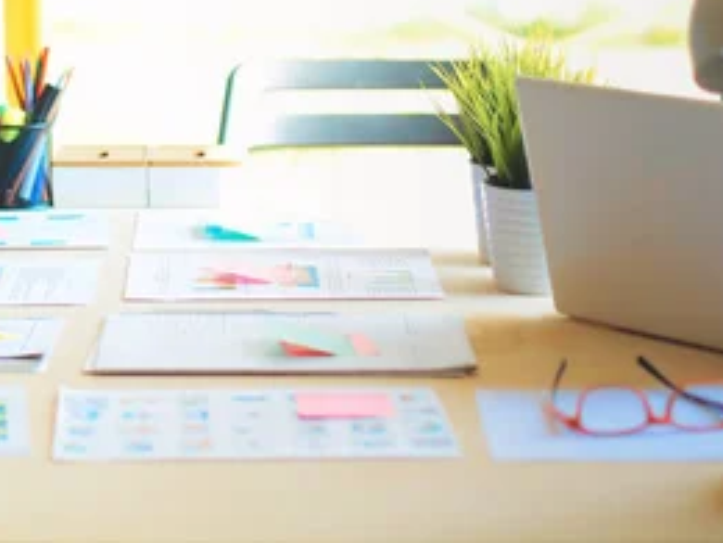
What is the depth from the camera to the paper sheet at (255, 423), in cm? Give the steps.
Edge pixels: (54, 426), (450, 423)
True size parallel to the image plane ≈ 30.7 cm
Size in pixels = √((450 - 54)² + (426 - 423)²) = 396 px
Focal length ≈ 1860 px
Distance from the camera = focal length × true size / size in pixels = 1860 × 30.7 / 396 = 144.2 cm
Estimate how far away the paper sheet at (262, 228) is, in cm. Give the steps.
Edge pixels: (133, 236), (362, 236)
True size parallel to the image plane ≈ 27.3 cm
Size in pixels = 362 - 133 = 229 px
Distance from the camera = focal length × true size / size in pixels = 1860 × 27.3 / 229 = 221.7 cm
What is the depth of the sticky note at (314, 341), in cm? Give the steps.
Edge pixels: (277, 342), (350, 342)
True size parallel to the image plane ≈ 6.5 cm
Size in pixels = 350 - 277 = 73 px
Distance from the camera = focal length × true size / size in pixels = 1860 × 6.5 / 73 = 165.6 cm
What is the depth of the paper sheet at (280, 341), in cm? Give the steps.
Edge pixels: (95, 341), (473, 344)
True size parallel to the image plane ≈ 33.8 cm
Size in pixels = √((473 - 95)² + (344 - 341)²) = 378 px
Distance from the camera = focal length × true size / size in pixels = 1860 × 33.8 / 378 = 166.3 cm
